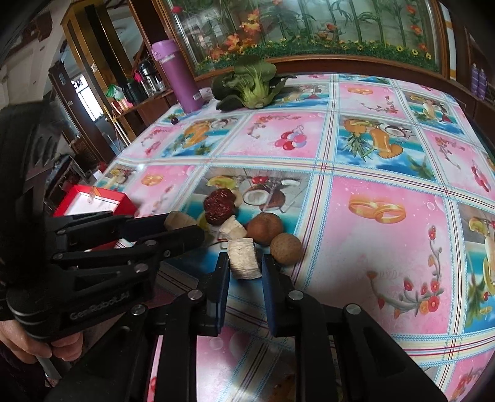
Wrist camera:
If a person described the purple flask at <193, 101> as being to the left of the round brown fruit at <286, 247> here, did they make an error? Return JSON. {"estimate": "no"}
Which would survive longer if the image were gradually cropped from the right: the purple flask or the round brown fruit at <286, 247>? Return JSON. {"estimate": "the purple flask"}
If the two were slid sideways, each keeping its distance from the camera, until they overlapped in the picture, which of the purple flask or the round brown fruit at <286, 247> would be on top? Return JSON. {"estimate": "the round brown fruit"}
Of the round brown fruit at <286, 247> and the purple flask, is the purple flask the one that isn't nearer the camera? Return JSON. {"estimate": "yes"}
